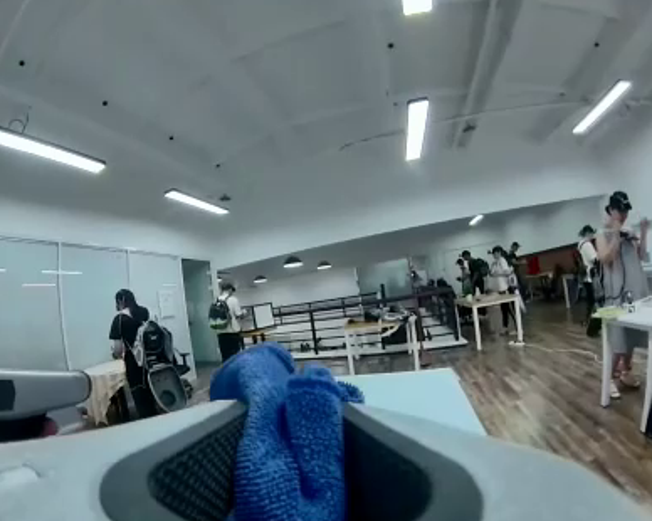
Seen from the camera, pixel (64, 194) lies at a depth of 2.32m.
Pixel (389, 189) is farther from the camera than pixel (247, 42) by 2.49m.
Along the camera's viewing axis, pixel (106, 152) is 2.56m out.
Measured from the camera, pixel (94, 175) is 2.76m away.
The z-distance from the camera to pixel (215, 234) is 5.27m.
The camera sees pixel (489, 377) at a depth of 2.50m.
